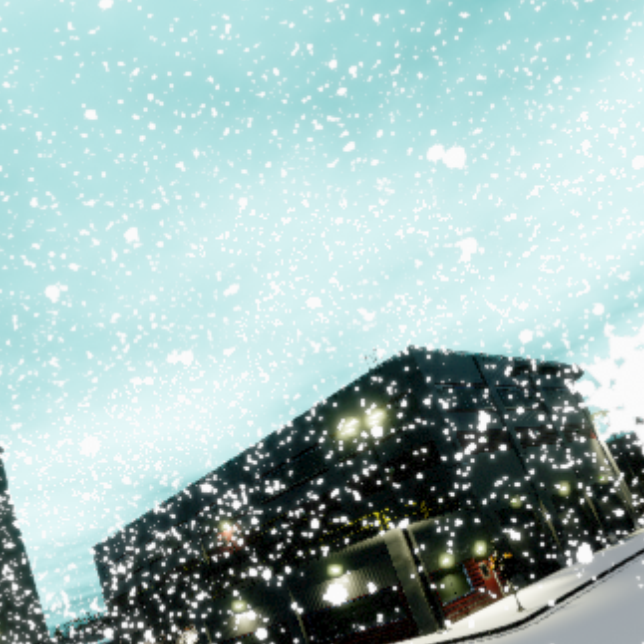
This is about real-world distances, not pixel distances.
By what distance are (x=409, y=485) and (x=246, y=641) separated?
13373 millimetres

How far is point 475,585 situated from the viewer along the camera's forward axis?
102 feet

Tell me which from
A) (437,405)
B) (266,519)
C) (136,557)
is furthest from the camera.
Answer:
(136,557)

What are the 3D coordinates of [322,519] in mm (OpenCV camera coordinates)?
(-68, 13581, 41246)

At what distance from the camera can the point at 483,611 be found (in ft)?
95.0

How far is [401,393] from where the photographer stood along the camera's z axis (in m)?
38.9

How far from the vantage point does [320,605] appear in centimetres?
3111

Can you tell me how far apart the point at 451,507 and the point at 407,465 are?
366 cm

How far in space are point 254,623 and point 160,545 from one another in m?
21.8

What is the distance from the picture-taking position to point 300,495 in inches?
1698

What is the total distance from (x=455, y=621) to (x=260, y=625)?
1155 cm

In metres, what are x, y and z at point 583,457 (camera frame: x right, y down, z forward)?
(19.98, 11.10, 50.18)

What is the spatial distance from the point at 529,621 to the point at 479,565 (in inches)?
401

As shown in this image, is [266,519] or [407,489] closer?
[407,489]

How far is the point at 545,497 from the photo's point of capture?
41.3 meters

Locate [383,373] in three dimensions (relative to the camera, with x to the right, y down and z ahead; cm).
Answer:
(366, 368, 3990)

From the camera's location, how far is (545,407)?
49.3 m

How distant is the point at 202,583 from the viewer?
48729 millimetres

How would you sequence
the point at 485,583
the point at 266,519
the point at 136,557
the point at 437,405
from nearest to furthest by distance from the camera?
1. the point at 485,583
2. the point at 437,405
3. the point at 266,519
4. the point at 136,557

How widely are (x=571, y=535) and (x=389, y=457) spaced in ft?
44.2

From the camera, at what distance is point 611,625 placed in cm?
1730

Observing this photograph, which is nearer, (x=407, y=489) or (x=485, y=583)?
(x=485, y=583)

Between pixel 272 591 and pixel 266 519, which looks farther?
pixel 266 519
